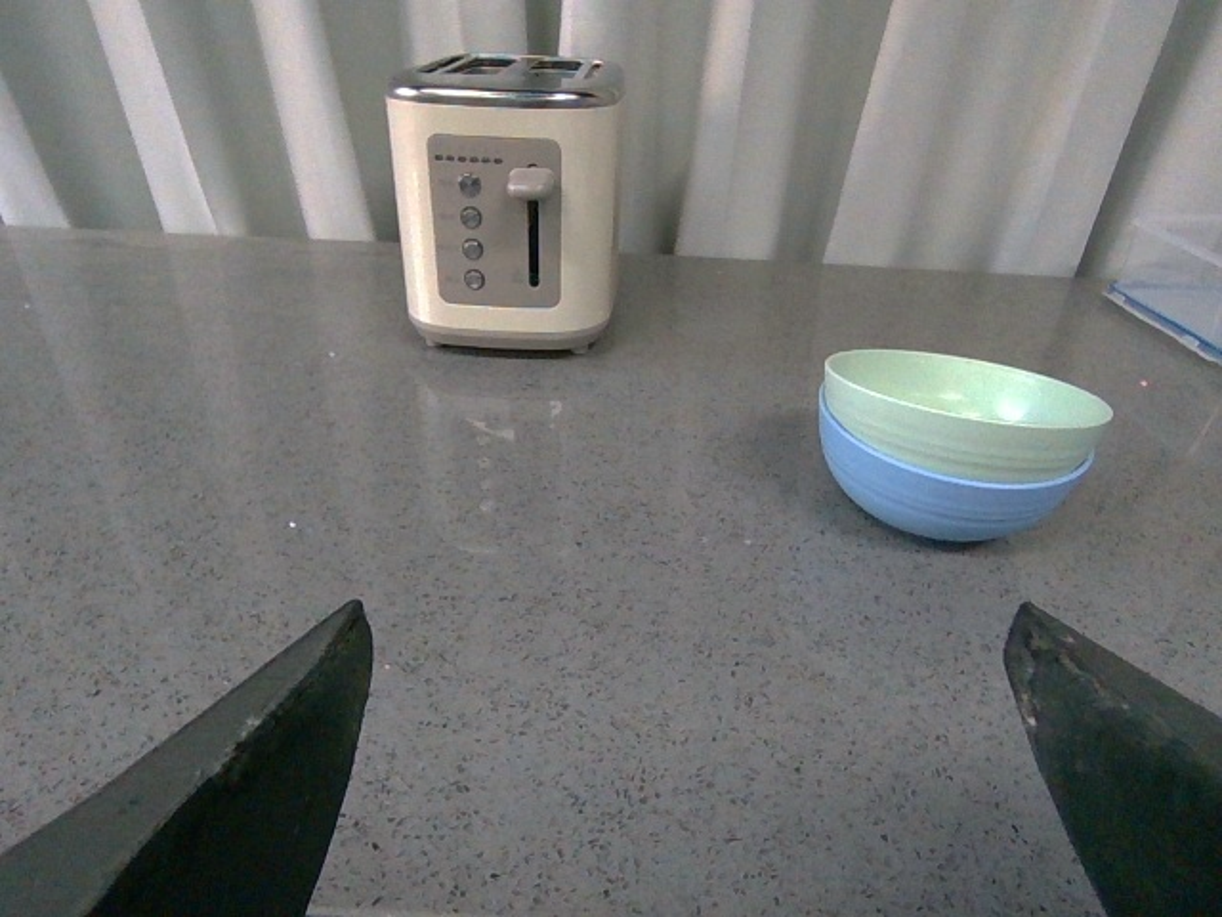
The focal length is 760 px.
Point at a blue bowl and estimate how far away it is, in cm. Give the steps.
Pixel: (930, 505)
Endpoints: (823, 452), (1055, 506)
Apparent size = √((1055 - 823)² + (506 - 452)²) = 238 px
Actual size ≈ 10.9 cm
Depth = focal length × actual size / apparent size = 760 × 10.9 / 238 = 34.8 cm
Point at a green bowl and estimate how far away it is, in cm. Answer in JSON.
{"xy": [948, 415], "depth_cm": 33.1}
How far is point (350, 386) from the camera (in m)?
0.513
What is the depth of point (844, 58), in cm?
71.3
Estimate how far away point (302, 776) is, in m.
0.081
